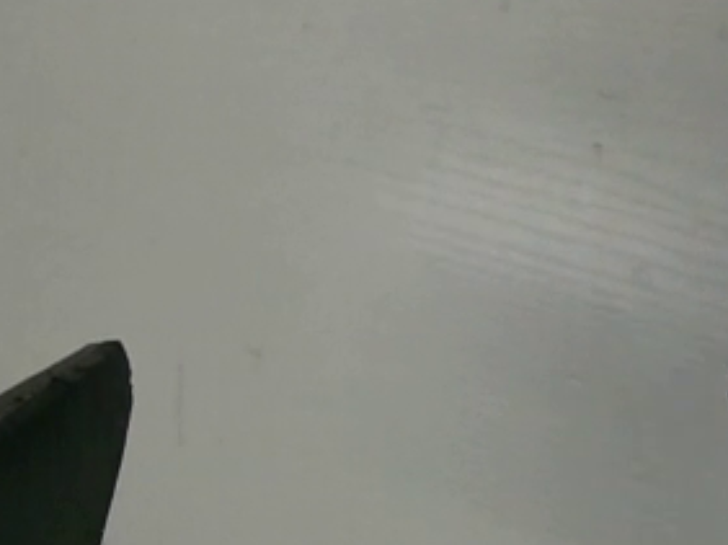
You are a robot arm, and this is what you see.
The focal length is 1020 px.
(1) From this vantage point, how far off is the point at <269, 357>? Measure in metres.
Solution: Its depth is about 0.319 metres.
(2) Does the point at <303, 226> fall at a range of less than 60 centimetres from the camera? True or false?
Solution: true
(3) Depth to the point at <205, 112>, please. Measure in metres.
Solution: Close to 0.316 metres.
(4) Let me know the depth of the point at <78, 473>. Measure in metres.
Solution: Somewhere near 0.133 metres.
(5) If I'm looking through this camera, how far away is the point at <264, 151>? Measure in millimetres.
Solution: Its depth is about 303 millimetres.
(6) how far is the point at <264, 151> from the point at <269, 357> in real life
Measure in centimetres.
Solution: Roughly 6.4 centimetres.
